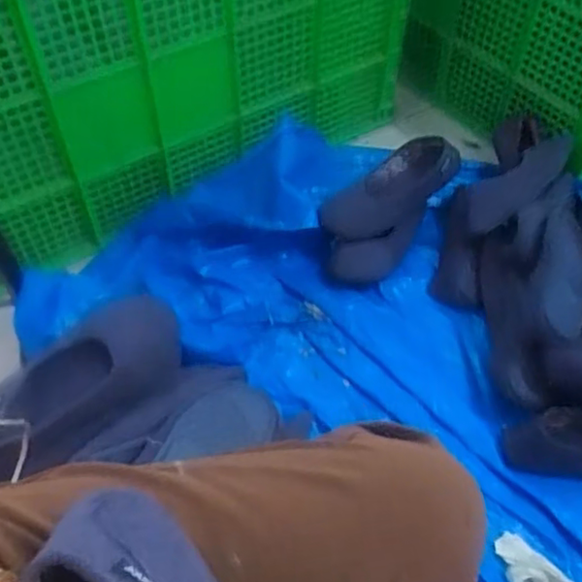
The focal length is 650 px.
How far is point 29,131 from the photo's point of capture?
0.895m

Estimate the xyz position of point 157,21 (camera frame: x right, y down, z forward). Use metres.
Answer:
(-0.179, -0.360, 0.901)

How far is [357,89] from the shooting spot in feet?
4.114

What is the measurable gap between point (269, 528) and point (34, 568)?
0.121 m

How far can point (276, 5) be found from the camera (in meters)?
1.040

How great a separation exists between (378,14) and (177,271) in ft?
1.895

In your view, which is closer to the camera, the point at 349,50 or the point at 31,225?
the point at 31,225

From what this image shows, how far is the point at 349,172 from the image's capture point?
3.917ft

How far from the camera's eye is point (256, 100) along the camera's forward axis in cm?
112.8

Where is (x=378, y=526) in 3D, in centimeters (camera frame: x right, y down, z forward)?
(4.7, 12.6, 33.8)

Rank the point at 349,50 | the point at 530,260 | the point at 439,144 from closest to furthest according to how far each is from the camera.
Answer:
the point at 530,260 → the point at 439,144 → the point at 349,50

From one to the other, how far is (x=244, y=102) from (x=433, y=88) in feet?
1.412

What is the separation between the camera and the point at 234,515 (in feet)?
1.096

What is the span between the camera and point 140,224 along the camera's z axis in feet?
3.574

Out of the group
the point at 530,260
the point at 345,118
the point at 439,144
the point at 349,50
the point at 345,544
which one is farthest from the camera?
the point at 345,118

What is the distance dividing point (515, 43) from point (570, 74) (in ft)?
0.449

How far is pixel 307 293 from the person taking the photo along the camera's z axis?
3.424ft

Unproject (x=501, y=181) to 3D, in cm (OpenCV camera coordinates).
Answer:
(36.9, -18.9, 113.6)

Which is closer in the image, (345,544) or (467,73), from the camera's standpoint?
(345,544)

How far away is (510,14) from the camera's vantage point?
1.161 meters

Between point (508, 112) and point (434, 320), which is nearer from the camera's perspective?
point (434, 320)

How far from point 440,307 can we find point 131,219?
53.4 centimetres

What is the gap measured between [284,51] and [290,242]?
1.043 ft
